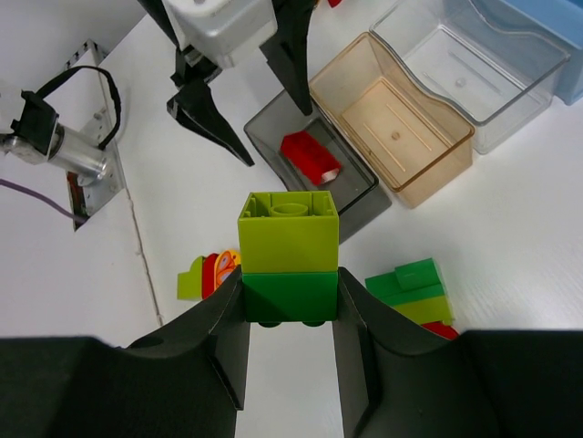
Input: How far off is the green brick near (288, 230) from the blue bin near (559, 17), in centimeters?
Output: 37.9 centimeters
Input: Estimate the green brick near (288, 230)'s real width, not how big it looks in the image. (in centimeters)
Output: 3.1 centimeters
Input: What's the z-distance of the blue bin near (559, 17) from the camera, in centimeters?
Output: 32.9 centimeters
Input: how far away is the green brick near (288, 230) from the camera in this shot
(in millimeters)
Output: 112 millimeters
